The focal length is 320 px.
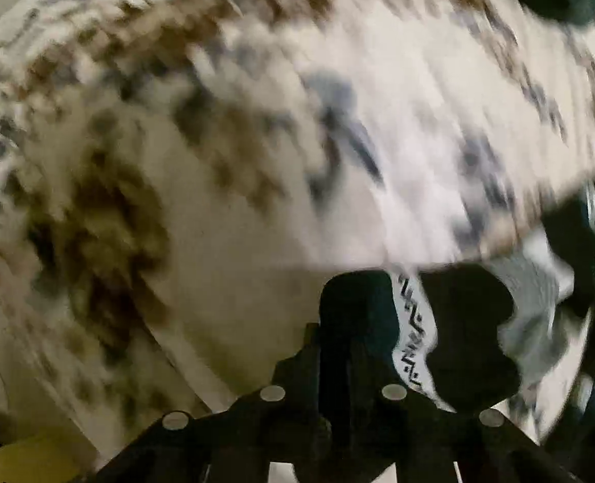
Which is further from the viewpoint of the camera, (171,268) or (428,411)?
(171,268)

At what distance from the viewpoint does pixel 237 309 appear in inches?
6.34

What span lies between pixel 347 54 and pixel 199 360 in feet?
0.758

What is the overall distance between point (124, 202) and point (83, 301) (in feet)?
0.210

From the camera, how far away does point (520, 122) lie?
8.83 inches

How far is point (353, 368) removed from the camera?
0.288 feet

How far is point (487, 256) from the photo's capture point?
0.184 metres

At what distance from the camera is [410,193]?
7.36 inches

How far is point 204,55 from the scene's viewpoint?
0.633 ft

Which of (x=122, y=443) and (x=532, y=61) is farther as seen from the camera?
(x=532, y=61)

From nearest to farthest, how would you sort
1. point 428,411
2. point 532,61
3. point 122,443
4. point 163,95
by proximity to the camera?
point 428,411
point 122,443
point 163,95
point 532,61

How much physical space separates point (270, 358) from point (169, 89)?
0.183 m

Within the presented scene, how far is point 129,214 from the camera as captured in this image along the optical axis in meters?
0.166

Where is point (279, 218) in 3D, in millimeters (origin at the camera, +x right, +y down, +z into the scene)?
(-10, -12, 174)

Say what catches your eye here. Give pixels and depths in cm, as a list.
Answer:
- floral bedsheet (223, 132): 18.2 cm

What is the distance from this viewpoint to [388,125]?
197mm

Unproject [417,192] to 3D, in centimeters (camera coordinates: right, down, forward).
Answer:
(7.6, -3.1, 18.8)

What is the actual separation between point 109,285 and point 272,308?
0.316 feet
